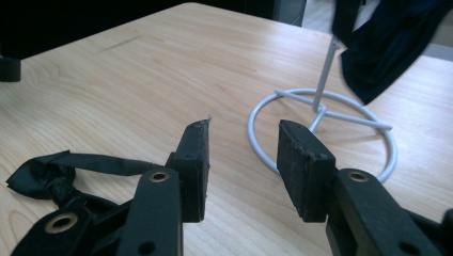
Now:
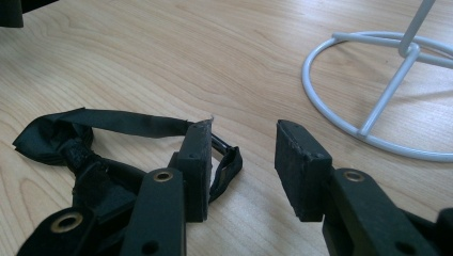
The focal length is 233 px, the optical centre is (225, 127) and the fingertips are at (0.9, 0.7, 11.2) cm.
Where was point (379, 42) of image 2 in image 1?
[301, 100]
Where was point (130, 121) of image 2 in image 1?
[107, 163]
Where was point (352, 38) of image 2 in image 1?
[285, 95]
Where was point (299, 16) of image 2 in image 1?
[252, 72]
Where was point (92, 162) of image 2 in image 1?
[74, 196]
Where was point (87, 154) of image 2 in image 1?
[70, 190]
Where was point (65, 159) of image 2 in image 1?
[51, 194]
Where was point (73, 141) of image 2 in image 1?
[58, 179]
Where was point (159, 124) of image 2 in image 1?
[130, 165]
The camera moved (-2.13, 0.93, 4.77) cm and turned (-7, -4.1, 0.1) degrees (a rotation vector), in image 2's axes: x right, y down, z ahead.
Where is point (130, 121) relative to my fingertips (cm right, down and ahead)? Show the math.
Match in image 1: (107, 163)
Lens distortion: small, but the parallax is too slight for a reliable depth
Depth ≈ 14.4 cm
Right of the camera = (x - centre x) × depth / focal length = (130 - 225) × 14.4 / 233 = -5.9 cm
Down from the camera = (y - centre y) × depth / focal length = (121 - 127) × 14.4 / 233 = -0.4 cm
From the fingertips = (right, down, depth) - fingertips = (-5.9, -0.4, 14.4) - (0.9, 0.7, 11.2) = (-6.8, -1.1, 3.2) cm
Between the fingers? no
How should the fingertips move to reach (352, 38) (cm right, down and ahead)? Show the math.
Match in image 1: (285, 95)
Lens distortion: small
With the camera's turn undone = (285, 95) rotated by (7, 4.1, -0.1) degrees = (305, 64)
Disparity in x = 305 - 352 = -47 px
Pixels from centre = 305 - 225 = 80 px
Depth = (focal length × move right - pixels from centre × move ahead) / disparity = (233 × (-2.13) - 80 × 4.77) / (-47) = (-496.29 - 381.6) / (-47) = -877.89 / (-47) = 18.7 cm
Right of the camera = (x - centre x) × depth / focal length = (352 - 225) × 18.7 / 233 = 10.2 cm
Down from the camera = (y - centre y) × depth / focal length = (38 - 127) × 18.7 / 233 = -7.1 cm
From the fingertips = (right, down, depth) - fingertips = (10.2, -7.1, 18.7) - (0.9, 0.7, 11.2) = (9.3, -7.8, 7.5) cm
Between the fingers? no
